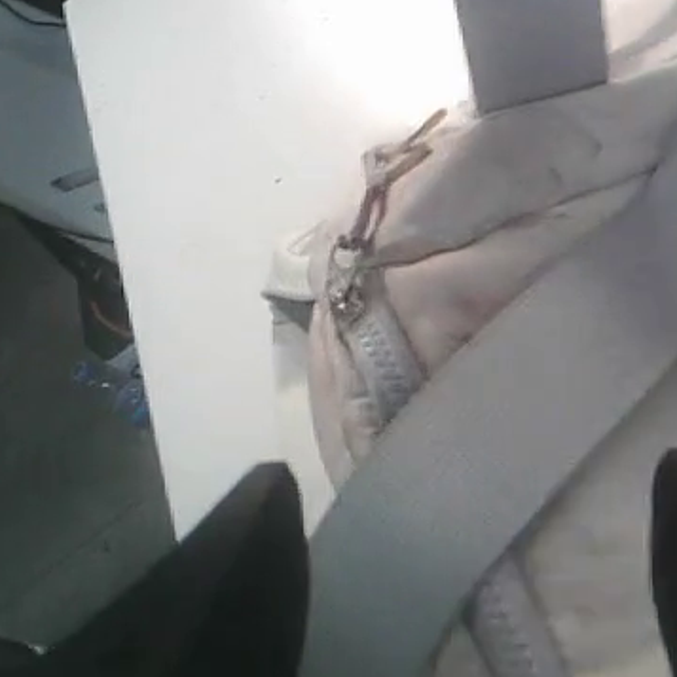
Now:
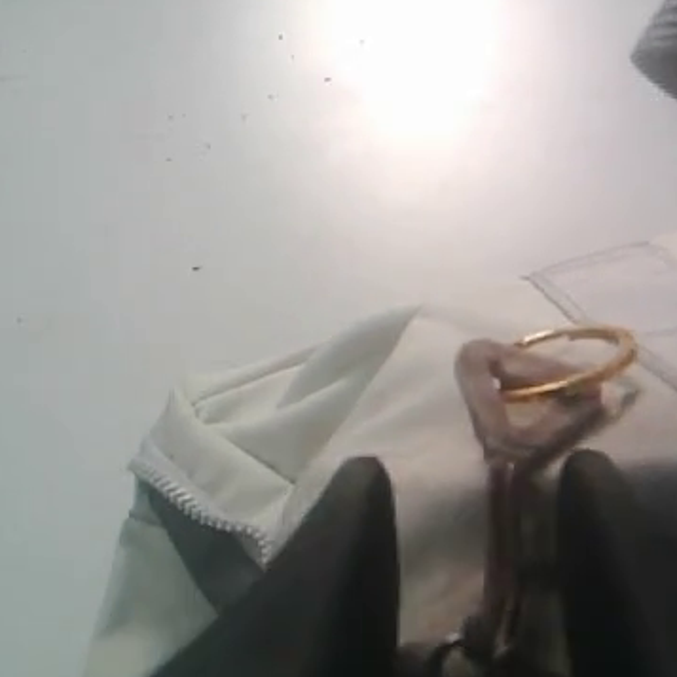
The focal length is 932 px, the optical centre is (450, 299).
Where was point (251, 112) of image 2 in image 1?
[284, 63]
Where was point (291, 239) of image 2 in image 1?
[334, 141]
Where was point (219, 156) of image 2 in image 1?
[271, 102]
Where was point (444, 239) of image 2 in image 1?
[435, 101]
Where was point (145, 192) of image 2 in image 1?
[230, 146]
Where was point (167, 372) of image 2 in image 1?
[280, 255]
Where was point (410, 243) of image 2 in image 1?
[413, 112]
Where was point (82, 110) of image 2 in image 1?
[171, 107]
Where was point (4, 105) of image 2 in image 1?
[119, 123]
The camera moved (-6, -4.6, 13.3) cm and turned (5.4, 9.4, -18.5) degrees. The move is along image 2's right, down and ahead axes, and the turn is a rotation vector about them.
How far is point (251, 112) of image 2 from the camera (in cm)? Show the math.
In image 1: (284, 63)
Lens distortion: small
With the camera's turn undone = (284, 63) rotated by (-5.4, -9.4, 18.5) degrees = (201, 81)
Parallax in x = 201 - 251 = -50 px
Pixels from centre = 201 - 450 = -249 px
Depth = (focal length × move right - pixels from centre × move ahead) / parallax = (932 × (-6) - (-249) × 13.3) / (-50) = (-5592 - (-3311.7)) / (-50) = -2280.3 / (-50) = 45.6 cm
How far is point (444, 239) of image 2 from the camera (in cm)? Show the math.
In image 1: (435, 101)
Lens distortion: small
With the camera's turn undone = (435, 101) rotated by (-5.4, -9.4, 18.5) degrees = (334, 169)
Parallax in x = 334 - 444 = -110 px
Pixels from centre = 334 - 450 = -116 px
Depth = (focal length × move right - pixels from centre × move ahead) / parallax = (932 × (-6) - (-116) × 13.3) / (-110) = (-5592 - (-1542.8)) / (-110) = -4049.2 / (-110) = 36.8 cm
